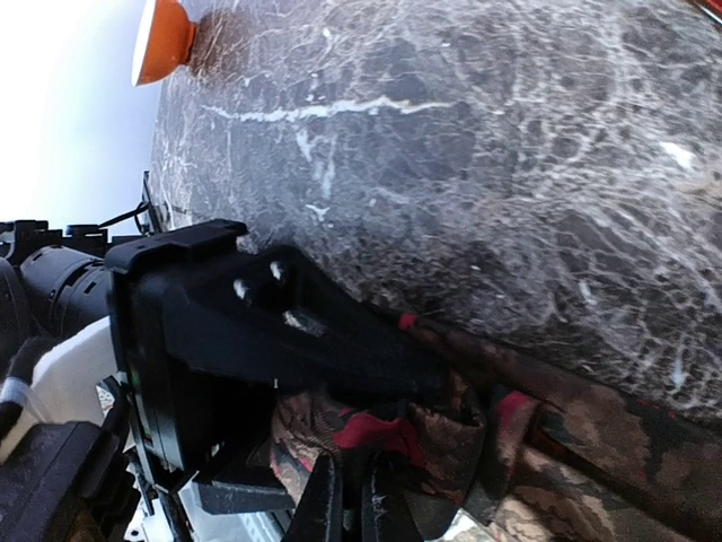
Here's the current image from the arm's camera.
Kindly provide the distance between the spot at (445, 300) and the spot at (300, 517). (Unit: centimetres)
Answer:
roughly 7.9 centimetres
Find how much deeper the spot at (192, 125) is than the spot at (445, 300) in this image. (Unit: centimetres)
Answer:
roughly 22.2 centimetres
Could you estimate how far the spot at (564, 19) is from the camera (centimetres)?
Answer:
roughly 7.7 centimetres
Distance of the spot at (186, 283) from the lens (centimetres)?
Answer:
roughly 9.5 centimetres
